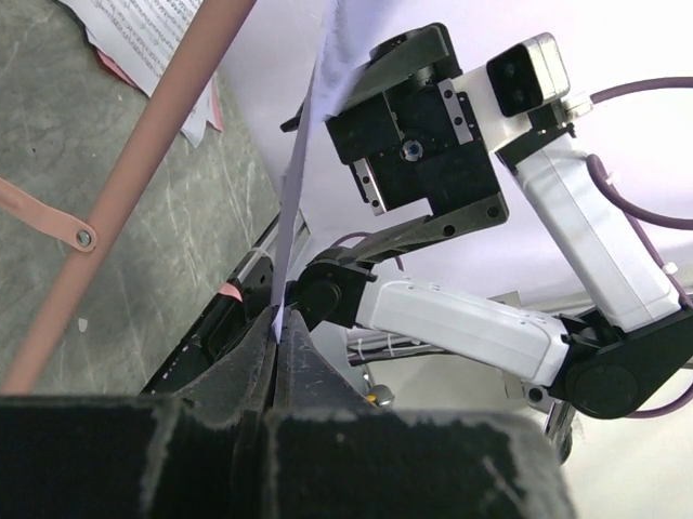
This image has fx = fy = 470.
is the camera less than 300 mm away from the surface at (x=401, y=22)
no
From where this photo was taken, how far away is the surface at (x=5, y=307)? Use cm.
26.2 cm
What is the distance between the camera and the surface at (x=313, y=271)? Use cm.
46.3 cm
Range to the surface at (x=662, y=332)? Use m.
0.405 m
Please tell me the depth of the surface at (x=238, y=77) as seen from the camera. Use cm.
67.5 cm
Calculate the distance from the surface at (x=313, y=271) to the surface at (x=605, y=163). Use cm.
49.5 cm
